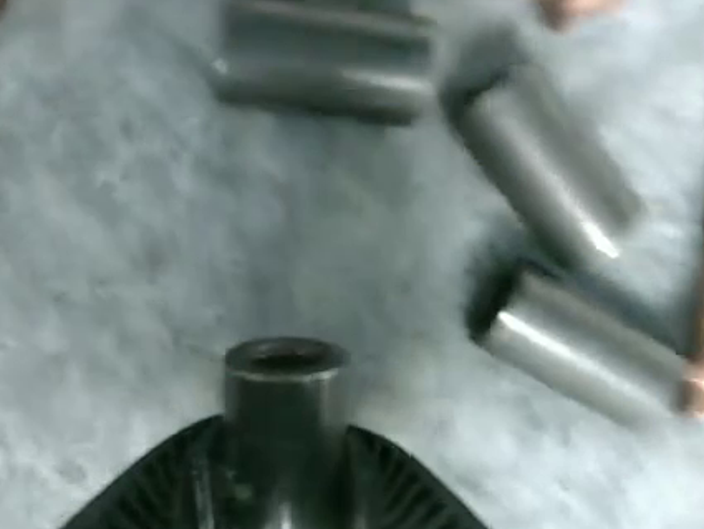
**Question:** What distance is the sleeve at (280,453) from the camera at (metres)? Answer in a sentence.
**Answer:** From where the picture was taken, the sleeve at (280,453) is about 0.104 m away.

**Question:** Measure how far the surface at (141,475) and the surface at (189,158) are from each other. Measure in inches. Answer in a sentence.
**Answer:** Going straight from the surface at (141,475) to the surface at (189,158) covers 2.1 in.

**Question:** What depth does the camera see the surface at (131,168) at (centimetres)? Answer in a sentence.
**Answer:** Along the camera's viewing axis, the surface at (131,168) is 12.5 cm out.

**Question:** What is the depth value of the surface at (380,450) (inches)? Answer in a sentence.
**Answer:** The camera is separated from the surface at (380,450) by 4.5 in.

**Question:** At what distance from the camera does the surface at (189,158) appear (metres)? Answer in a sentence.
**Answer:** The camera sees the surface at (189,158) at a depth of 0.127 m.

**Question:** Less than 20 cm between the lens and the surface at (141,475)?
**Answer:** yes

